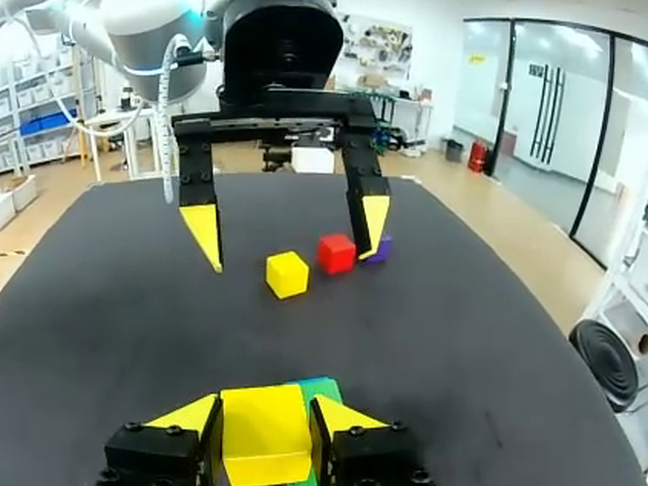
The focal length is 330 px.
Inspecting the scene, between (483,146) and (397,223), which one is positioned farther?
(483,146)

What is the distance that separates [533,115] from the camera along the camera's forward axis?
3225mm

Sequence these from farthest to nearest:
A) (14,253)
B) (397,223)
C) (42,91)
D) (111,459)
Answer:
(42,91) > (14,253) > (397,223) > (111,459)

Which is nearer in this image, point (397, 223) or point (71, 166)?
point (397, 223)

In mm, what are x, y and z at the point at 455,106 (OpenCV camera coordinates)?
(2131, -2189, 4536)

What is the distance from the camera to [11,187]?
1941mm

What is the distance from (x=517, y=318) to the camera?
0.322 m

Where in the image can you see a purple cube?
[382,253]

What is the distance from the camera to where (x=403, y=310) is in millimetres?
313

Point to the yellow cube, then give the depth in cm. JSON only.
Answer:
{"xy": [265, 436], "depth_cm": 8.7}

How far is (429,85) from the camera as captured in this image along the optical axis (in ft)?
14.143

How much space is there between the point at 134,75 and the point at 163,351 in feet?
0.987

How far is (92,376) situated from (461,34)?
5.556 metres

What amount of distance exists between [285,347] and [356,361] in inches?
2.32

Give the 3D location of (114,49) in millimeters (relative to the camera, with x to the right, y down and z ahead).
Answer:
(-236, -245, 277)

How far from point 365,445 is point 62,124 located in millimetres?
4725

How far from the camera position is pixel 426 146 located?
15.034 feet

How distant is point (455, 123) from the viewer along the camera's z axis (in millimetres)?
4695

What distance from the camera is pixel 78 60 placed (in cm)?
267.7
